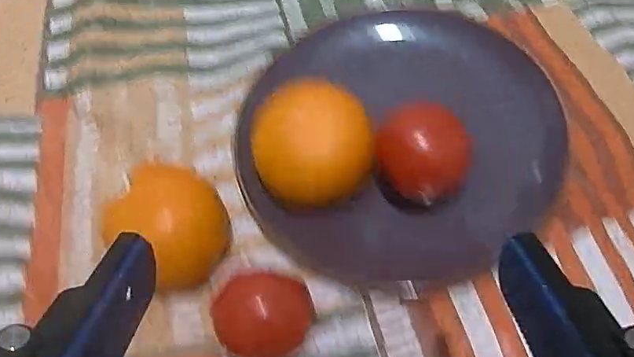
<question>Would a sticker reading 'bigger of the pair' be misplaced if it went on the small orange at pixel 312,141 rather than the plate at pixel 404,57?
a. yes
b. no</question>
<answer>a</answer>
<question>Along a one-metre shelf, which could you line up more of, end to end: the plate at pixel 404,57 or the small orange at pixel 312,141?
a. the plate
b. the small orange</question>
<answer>b</answer>
